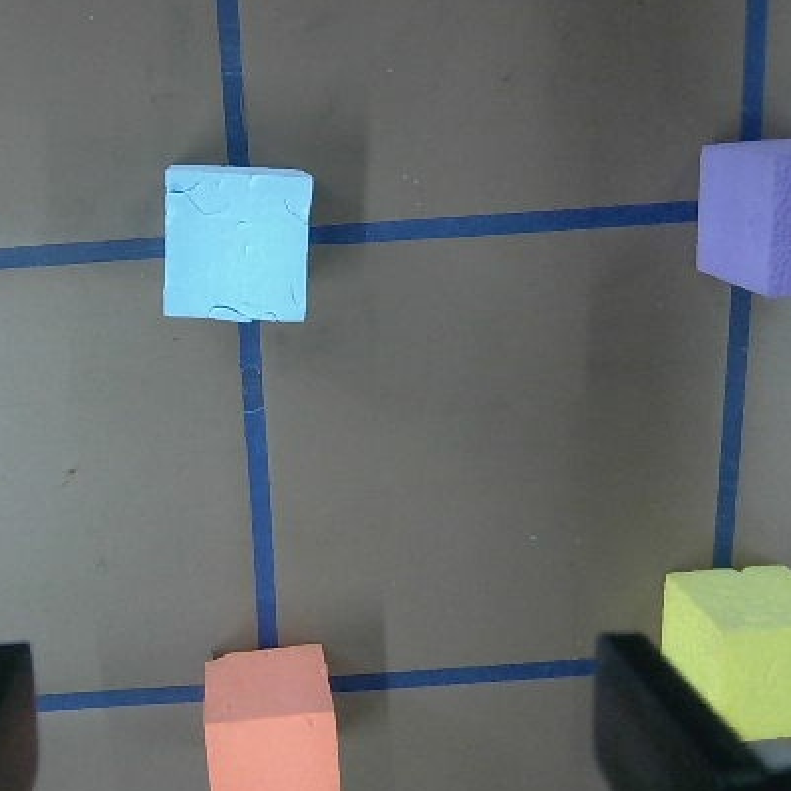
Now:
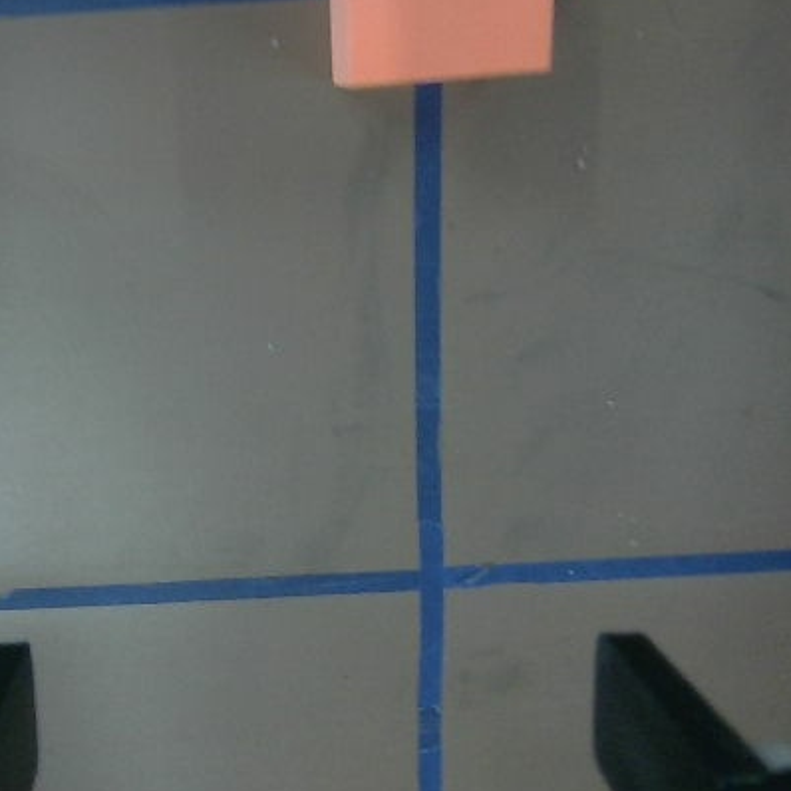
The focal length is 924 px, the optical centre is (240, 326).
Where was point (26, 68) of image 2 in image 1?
out of view
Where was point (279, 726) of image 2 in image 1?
[119, 386]
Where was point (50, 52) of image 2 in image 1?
out of view
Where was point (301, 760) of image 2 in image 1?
[140, 420]
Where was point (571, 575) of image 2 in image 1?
[368, 232]
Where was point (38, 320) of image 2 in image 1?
out of view
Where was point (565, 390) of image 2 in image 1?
[351, 54]
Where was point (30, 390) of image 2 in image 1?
out of view
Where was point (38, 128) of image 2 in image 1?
out of view
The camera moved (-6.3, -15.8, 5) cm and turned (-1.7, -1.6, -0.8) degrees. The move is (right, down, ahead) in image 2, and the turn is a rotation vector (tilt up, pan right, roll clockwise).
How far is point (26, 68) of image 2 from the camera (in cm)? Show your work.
Same point in image 1: out of view, so can't triangulate
Depth by eye ~ 33.0 cm
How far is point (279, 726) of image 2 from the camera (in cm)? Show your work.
Same point in image 1: (119, 386)
Lens distortion: small
Without the rotation = (119, 386) rotated by (1.7, 1.6, 0.8) degrees = (145, 357)
Parallax in y = 357 - 726 = -369 px
Pixels from centre = 357 - 326 = 31 px
Depth = (focal length * move down - pixels from centre * move ahead) / parallax = (924 * (-15.8) - 31 * 5) / (-369) = (-14599.2 - 155) / (-369) = -14754.2 / (-369) = 40.0 cm
